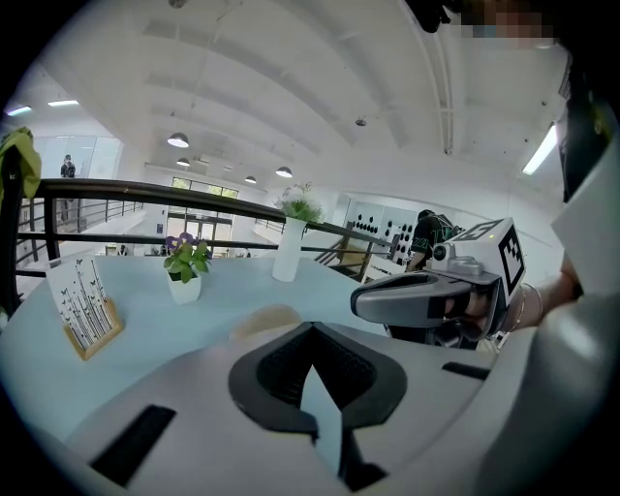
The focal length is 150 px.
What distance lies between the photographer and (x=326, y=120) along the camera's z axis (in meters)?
2.84

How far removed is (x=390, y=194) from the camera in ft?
10.53

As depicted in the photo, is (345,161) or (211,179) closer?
(345,161)

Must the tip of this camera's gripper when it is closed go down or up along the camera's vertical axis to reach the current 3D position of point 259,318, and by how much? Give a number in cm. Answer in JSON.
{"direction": "down", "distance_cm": 8.1}

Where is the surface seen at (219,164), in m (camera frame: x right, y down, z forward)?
(-3.423, -3.240, 4.586)

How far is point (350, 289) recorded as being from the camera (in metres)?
0.64

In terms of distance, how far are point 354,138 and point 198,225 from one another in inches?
250.15

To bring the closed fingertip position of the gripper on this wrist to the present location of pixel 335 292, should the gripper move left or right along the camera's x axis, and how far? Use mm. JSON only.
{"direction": "right", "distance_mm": 96}

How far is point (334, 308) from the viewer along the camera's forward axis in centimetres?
44.3

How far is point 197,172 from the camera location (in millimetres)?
4521

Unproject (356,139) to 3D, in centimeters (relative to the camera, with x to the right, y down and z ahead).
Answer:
(124.2, -290.1, 321.0)

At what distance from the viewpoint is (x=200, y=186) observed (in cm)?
477.6

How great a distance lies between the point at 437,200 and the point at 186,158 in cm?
762.3

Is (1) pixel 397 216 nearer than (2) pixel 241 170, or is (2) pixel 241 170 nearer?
(1) pixel 397 216

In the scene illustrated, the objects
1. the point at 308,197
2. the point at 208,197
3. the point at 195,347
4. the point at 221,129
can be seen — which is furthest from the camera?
the point at 221,129

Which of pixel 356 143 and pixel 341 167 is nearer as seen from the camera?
pixel 356 143

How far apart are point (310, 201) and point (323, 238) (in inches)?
127.04

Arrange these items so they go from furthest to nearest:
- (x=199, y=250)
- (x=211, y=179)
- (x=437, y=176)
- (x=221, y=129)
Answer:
(x=211, y=179) > (x=221, y=129) > (x=437, y=176) > (x=199, y=250)

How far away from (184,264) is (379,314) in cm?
33.8

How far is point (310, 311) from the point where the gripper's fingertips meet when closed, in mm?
314

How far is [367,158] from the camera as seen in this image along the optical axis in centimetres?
347.3

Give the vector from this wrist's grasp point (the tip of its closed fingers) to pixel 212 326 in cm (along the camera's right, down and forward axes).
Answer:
(-20.0, 10.1, 12.9)

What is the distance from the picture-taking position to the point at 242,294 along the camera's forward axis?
0.38 m

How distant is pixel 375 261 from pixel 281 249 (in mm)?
1176

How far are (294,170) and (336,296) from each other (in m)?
5.64

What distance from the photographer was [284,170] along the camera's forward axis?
13.693ft

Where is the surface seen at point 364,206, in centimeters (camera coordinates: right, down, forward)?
(204.9, -158.4, 513.9)
